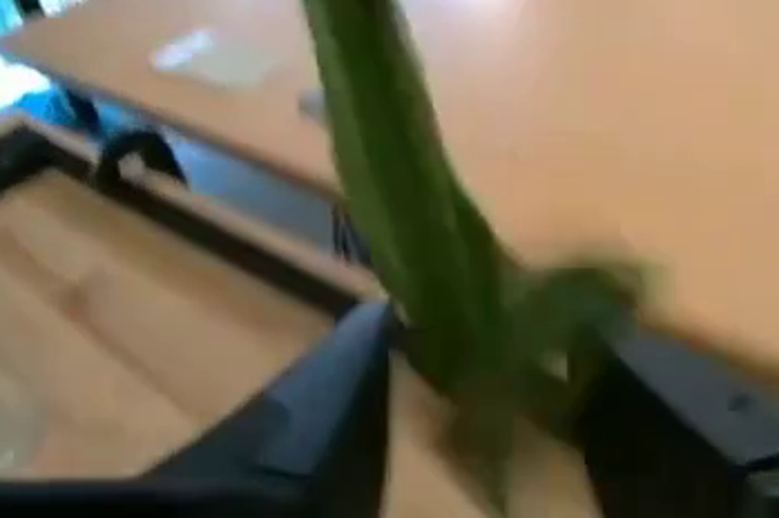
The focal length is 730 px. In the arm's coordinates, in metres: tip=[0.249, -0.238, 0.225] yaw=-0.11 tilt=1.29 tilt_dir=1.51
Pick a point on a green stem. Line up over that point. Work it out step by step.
Green stem: at (405, 228)
Spot straight below the gripper: (490, 330)
Gap right in the picture ≈ -0.010 m
Gap up in the picture ≈ 0.007 m
Picture right, in the arm's axes = (cos(yaw), sin(yaw)) = (cos(-0.11), sin(-0.11)) = (0.994, -0.110)
Picture up, in the arm's axes = (-sin(yaw), cos(yaw)) = (0.110, 0.994)
Move = gap right × picture right + gap up × picture up = -0.010 × (0.994, -0.110) + 0.007 × (0.110, 0.994) = (-0.009, 0.008) m
New position = tip + move = (0.249, -0.238) + (-0.009, 0.008) = (0.240, -0.230) m
Length of the move = √((-0.009)² + 0.008²) = 0.012 m
Lined up to begin with (within 0.02 m)? 0.012 < 0.02, so yes
